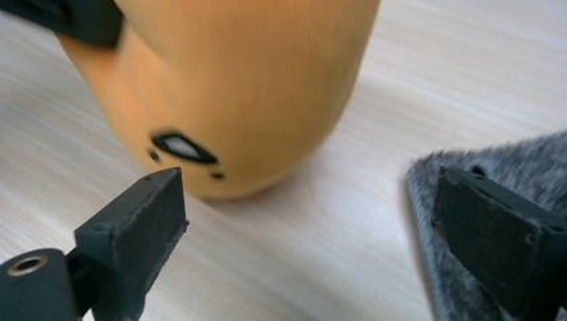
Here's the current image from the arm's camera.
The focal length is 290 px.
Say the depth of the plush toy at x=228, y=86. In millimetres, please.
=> Maybe 93 millimetres.
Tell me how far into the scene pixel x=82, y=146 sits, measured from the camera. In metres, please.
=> About 0.176 metres from the camera.
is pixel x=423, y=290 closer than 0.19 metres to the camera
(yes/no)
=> Yes
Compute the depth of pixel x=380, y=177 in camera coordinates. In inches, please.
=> Approximately 6.6 inches.
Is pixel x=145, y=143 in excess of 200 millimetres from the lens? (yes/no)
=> No
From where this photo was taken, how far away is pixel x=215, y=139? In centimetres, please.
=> About 10.6 centimetres.
